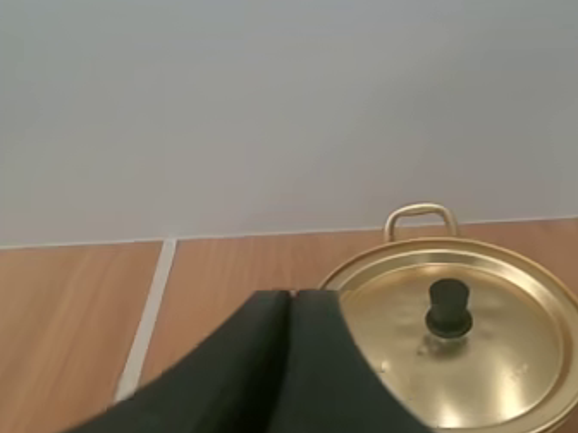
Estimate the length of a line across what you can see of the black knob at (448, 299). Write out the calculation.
Physical size ≈ 3.4 cm
Edge pixels: (448, 279), (448, 337)
Apparent size = 337 − 279 = 58 px
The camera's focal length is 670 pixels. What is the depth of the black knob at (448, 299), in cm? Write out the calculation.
Depth = focal length × physical size ÷ apparent size = 670 × 3.4 ÷ 58 = 39.3 cm
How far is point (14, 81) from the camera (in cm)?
52.4
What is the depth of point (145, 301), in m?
0.532
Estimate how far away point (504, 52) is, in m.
0.534
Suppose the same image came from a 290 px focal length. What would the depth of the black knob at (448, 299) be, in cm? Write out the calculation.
Depth = focal length × physical size ÷ apparent size = 290 × 3.4 ÷ 58 = 17.0 cm
